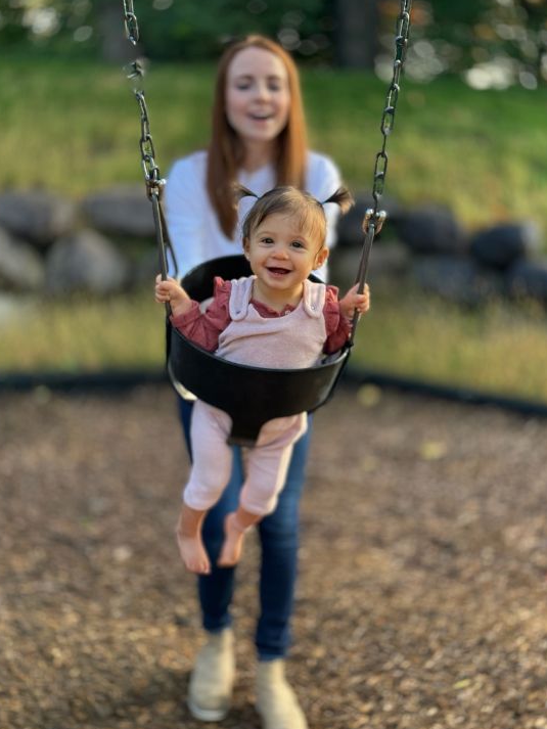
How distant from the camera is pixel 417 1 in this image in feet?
29.7

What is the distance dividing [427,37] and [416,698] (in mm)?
7702

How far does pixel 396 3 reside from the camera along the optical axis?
31.0ft

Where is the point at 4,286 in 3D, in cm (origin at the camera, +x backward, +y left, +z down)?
(-601, 176, -51)

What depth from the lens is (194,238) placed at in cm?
236

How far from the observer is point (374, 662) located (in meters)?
2.80

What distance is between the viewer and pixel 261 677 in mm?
2432

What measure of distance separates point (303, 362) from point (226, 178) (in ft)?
2.16

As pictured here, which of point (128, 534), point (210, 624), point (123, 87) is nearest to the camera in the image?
point (210, 624)

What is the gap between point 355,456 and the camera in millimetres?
4454

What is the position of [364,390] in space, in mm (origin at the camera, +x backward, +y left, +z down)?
(-5234, -518, 145)

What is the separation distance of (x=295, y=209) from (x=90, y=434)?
10.3 ft

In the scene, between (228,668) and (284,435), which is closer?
(284,435)

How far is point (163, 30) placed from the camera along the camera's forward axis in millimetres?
8402

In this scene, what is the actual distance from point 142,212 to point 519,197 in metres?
2.58

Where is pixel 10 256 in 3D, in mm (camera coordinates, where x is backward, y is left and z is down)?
(-6056, 1731, -714)

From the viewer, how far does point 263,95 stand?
2.27 metres

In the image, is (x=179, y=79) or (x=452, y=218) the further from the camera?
(x=179, y=79)

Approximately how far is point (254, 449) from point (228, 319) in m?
0.32

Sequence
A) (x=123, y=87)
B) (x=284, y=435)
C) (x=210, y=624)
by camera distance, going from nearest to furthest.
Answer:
(x=284, y=435), (x=210, y=624), (x=123, y=87)

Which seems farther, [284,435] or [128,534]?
[128,534]

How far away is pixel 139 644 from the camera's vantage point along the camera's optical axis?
114 inches

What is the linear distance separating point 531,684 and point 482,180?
173 inches
